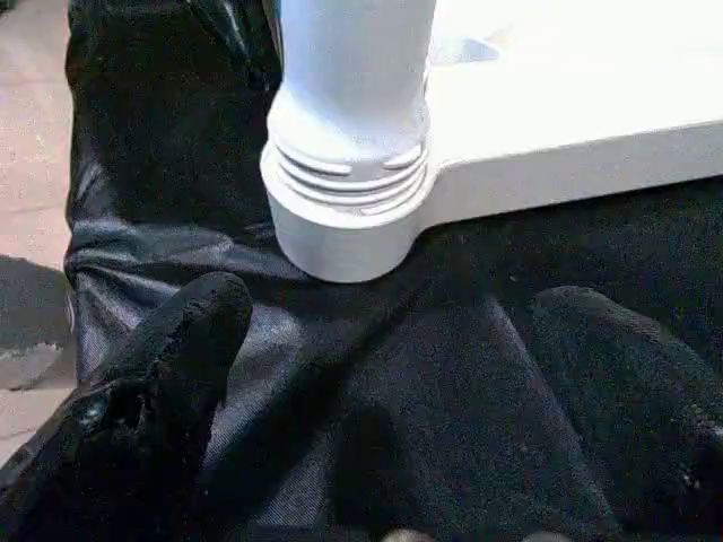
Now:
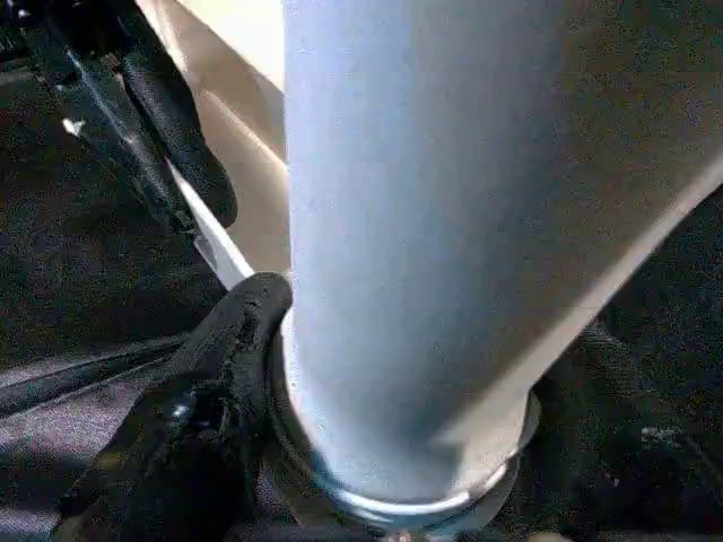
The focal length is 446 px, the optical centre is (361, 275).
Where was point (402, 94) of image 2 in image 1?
out of view
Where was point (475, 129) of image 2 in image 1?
out of view
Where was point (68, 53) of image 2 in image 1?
out of view
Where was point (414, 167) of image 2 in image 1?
out of view
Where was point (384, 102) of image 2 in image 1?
out of view
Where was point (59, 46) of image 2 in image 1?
out of view
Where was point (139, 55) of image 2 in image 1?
out of view
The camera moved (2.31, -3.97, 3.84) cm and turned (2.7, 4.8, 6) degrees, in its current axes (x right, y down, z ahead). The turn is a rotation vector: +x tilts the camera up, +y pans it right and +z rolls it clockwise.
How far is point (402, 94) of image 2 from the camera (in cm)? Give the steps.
Match in image 1: out of view, so can't triangulate
Depth ~ 4.1 cm
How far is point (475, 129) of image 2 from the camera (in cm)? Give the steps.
Match in image 1: out of view, so can't triangulate
Depth ~ 4.2 cm
